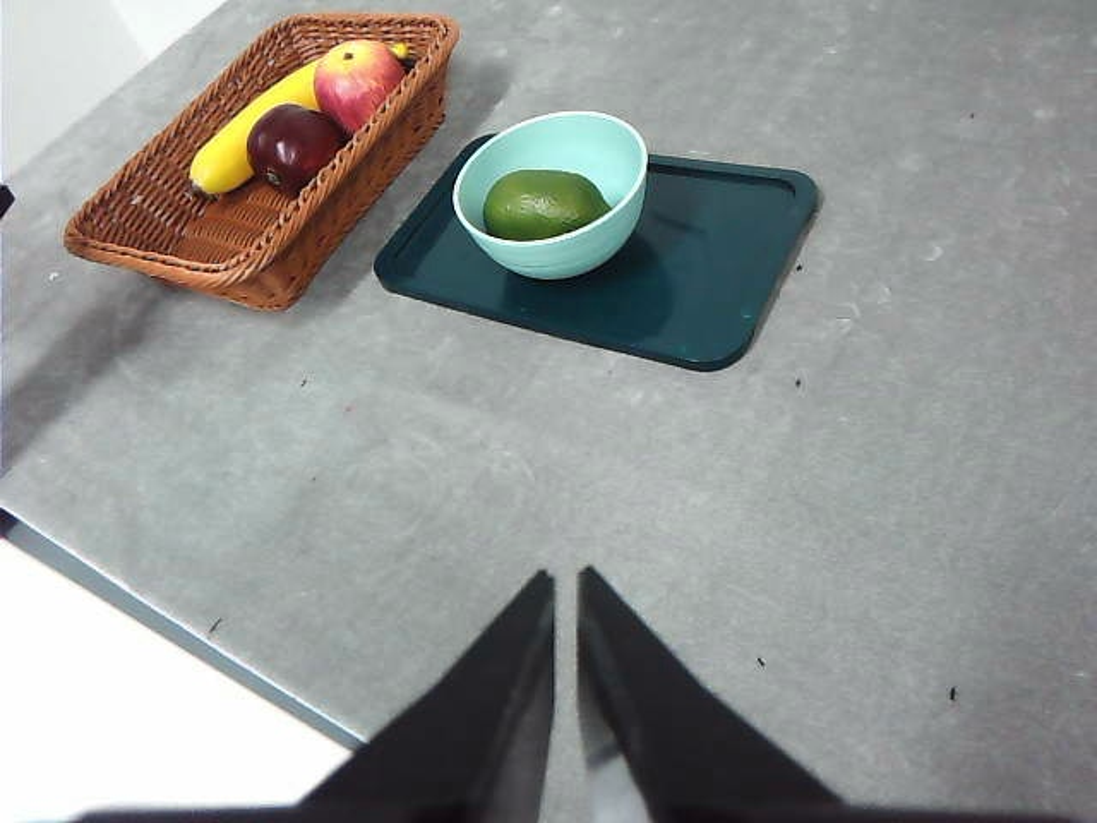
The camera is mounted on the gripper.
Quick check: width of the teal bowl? Approx. 118mm.
